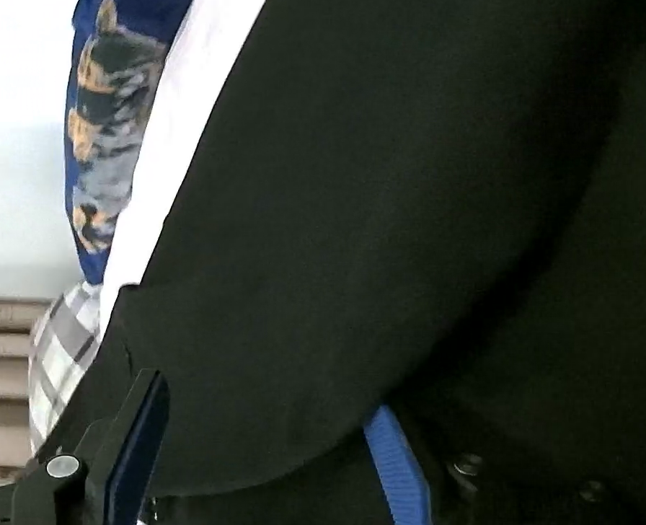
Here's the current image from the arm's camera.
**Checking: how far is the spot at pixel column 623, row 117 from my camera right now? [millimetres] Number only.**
79

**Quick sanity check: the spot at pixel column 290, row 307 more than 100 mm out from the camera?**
yes

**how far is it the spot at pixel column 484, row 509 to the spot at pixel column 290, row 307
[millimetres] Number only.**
104

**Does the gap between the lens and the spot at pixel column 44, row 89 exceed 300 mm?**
yes

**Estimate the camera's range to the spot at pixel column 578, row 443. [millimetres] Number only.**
81

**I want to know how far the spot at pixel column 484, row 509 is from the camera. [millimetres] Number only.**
66

